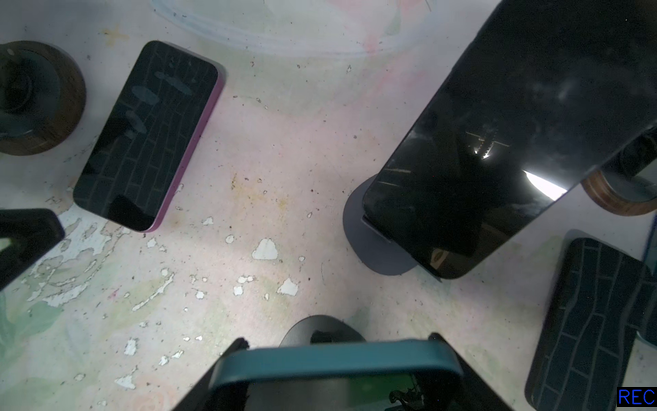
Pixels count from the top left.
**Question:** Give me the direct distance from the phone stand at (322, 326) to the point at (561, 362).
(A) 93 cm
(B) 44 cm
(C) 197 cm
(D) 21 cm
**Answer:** (D)

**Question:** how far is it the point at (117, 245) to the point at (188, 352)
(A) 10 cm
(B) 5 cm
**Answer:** (A)

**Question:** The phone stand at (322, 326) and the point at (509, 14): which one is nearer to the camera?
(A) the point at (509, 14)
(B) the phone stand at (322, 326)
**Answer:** (A)

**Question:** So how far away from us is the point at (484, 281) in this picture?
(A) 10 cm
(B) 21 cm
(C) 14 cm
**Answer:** (B)

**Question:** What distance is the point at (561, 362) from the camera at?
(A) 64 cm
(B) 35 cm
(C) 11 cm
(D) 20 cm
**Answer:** (D)

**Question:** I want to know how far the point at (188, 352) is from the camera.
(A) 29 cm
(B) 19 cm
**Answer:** (B)

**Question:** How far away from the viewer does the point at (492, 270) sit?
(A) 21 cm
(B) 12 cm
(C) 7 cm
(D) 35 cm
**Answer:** (A)

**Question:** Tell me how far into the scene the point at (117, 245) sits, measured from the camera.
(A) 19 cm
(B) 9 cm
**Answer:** (A)

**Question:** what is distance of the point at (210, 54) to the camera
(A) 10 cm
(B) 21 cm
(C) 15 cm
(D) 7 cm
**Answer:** (B)

